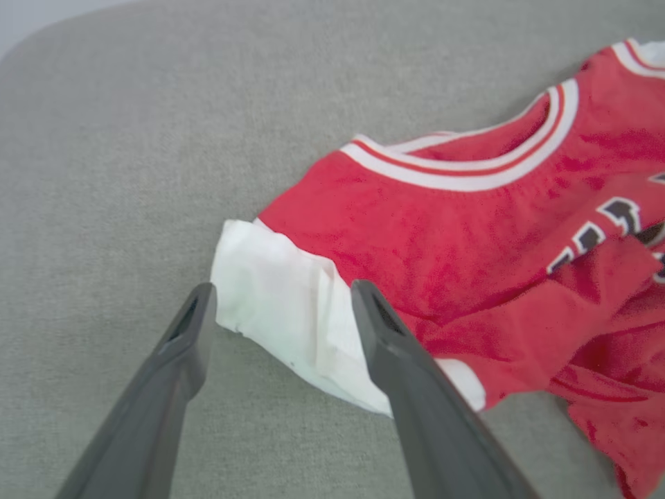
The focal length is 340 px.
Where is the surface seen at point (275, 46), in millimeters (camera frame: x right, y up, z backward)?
(-44, 157, -253)

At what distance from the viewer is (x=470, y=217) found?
0.632ft

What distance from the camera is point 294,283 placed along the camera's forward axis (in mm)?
167

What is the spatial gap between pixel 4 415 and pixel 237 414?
0.137 metres

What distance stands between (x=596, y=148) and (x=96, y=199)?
310mm

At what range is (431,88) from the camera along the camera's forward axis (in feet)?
0.794

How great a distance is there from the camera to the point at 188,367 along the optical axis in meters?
0.074

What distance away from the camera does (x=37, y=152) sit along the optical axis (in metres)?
0.217

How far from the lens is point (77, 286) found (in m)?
0.188

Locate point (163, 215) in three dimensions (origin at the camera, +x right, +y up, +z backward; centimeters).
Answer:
(-10.7, 2.2, -20.3)

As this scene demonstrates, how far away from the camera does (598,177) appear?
0.203 m

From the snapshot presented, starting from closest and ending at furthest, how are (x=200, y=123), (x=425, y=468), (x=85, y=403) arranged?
(x=425, y=468) → (x=85, y=403) → (x=200, y=123)

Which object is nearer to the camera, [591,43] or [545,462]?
[545,462]

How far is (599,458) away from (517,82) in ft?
0.771

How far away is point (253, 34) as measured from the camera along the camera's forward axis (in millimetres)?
258

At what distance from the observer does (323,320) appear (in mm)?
161

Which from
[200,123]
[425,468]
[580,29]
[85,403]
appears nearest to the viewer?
[425,468]

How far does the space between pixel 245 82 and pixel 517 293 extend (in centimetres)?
21.9

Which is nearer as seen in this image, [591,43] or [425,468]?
[425,468]

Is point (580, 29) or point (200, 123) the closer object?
point (200, 123)

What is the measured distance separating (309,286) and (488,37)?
0.799 feet

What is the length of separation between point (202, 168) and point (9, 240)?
14.0 cm

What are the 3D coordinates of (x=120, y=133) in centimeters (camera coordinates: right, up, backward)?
(-15.1, 8.3, -22.2)
